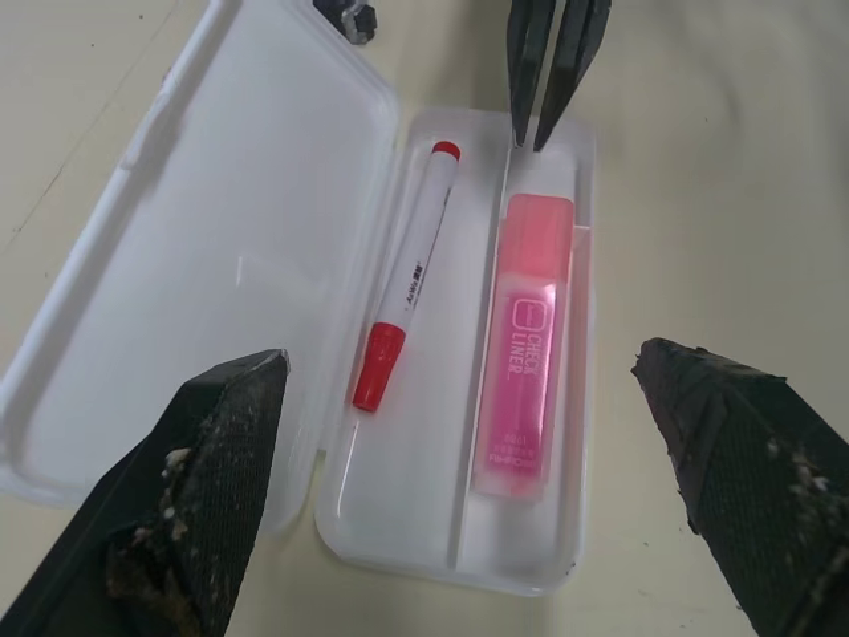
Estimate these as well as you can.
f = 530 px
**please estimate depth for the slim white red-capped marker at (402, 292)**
Somewhere near 215 mm.

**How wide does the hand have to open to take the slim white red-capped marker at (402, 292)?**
My estimate is 14 mm.

